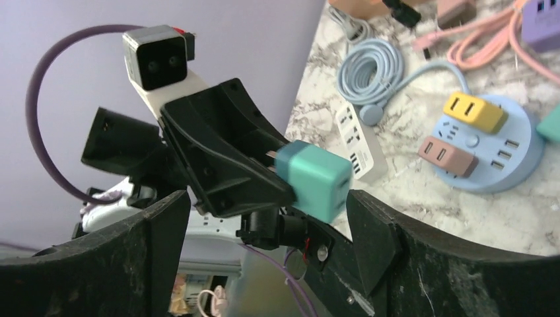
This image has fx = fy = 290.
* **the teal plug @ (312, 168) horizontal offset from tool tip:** right: 1.0 inches
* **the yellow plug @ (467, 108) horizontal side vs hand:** right
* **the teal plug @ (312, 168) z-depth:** 6.9 inches
